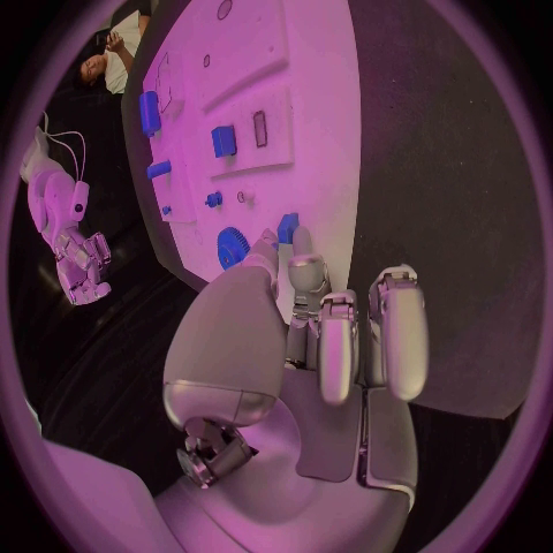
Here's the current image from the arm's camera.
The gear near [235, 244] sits 0.19 metres from the camera.
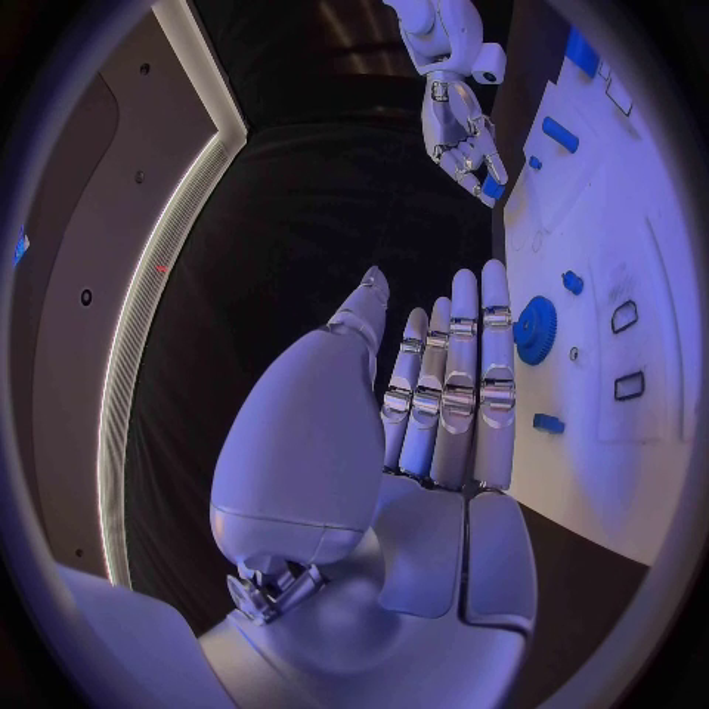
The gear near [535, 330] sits 0.16 metres from the camera.
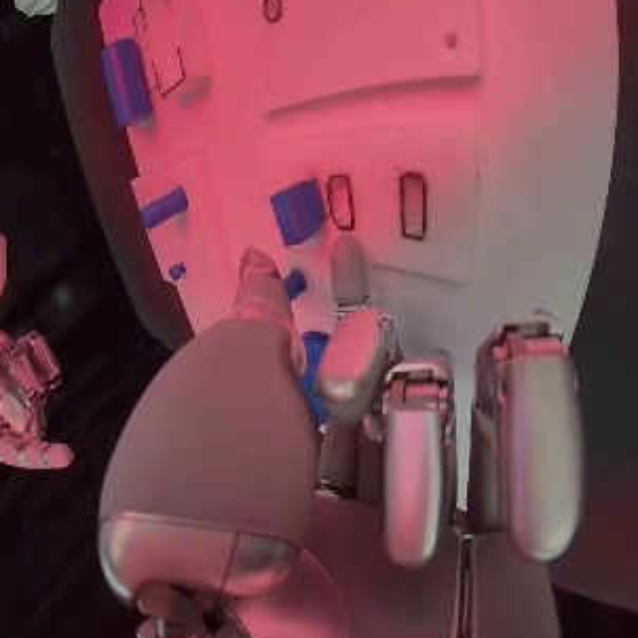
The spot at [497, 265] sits 0.11 metres from the camera.
